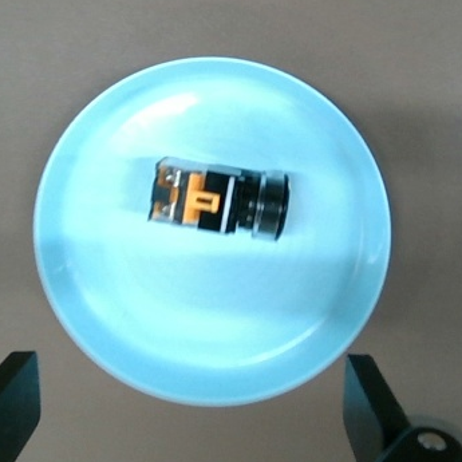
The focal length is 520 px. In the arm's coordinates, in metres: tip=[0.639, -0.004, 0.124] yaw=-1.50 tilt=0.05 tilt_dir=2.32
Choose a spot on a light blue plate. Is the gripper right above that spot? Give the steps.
Light blue plate: pixel (197, 315)
Where the gripper would land: (213, 272)
Error right in the picture ≈ -0.010 m
Error up in the picture ≈ -0.024 m
Picture right, in the arm's axes = (cos(yaw), sin(yaw)) = (cos(-1.50), sin(-1.50)) = (0.071, -0.997)
Picture up, in the arm's axes = (-sin(yaw), cos(yaw)) = (0.997, 0.071)
Move = error right · picture right + error up · picture up = -0.010 · (0.071, -0.997) + (-0.024) · (0.997, 0.071) = (-0.025, 0.008) m
Target = tip + move = (0.639, -0.004) + (-0.025, 0.008) = (0.614, 0.004) m
Length of the move = √((-0.025)² + 0.008²) = 0.026 m
Lined up (within 0.02 m)? 0.026 ≥ 0.02, so no
